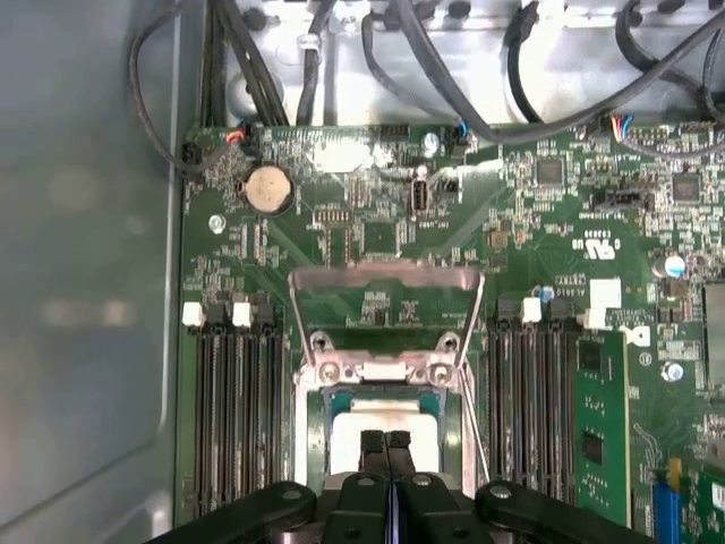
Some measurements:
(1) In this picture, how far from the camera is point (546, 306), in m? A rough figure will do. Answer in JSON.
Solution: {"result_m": 0.18}
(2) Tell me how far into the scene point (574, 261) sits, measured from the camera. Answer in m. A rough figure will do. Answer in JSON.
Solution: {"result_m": 0.19}
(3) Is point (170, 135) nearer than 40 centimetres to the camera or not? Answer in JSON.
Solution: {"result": true}
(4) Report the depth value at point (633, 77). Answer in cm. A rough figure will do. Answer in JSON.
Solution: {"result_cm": 21}
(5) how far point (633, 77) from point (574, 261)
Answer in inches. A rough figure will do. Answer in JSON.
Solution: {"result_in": 4}
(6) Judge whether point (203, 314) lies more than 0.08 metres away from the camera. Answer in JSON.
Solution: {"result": true}
